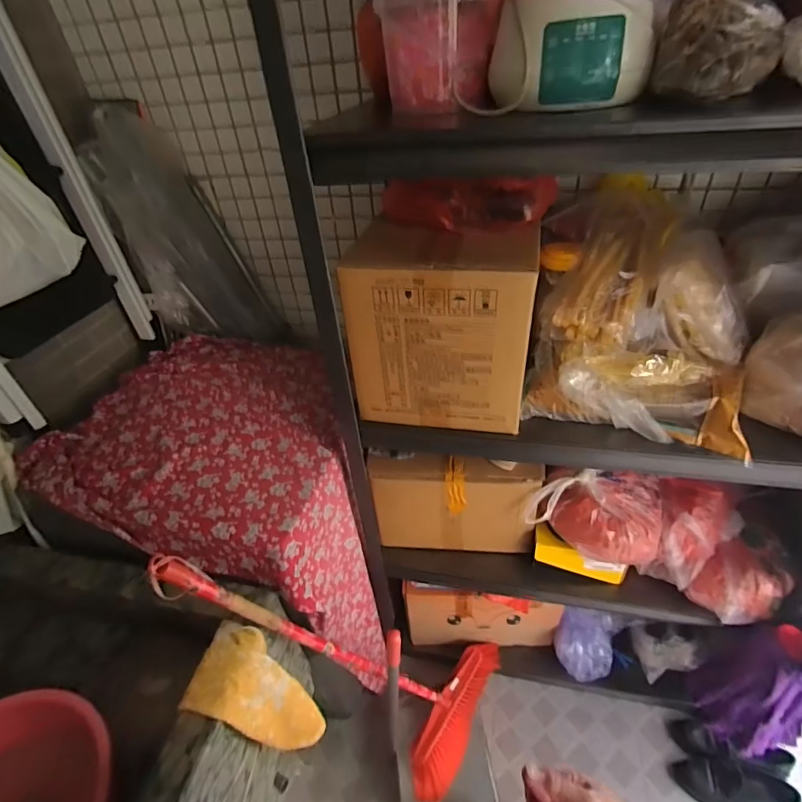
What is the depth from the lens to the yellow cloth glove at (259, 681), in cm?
68.4
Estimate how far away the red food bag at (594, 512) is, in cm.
88.9
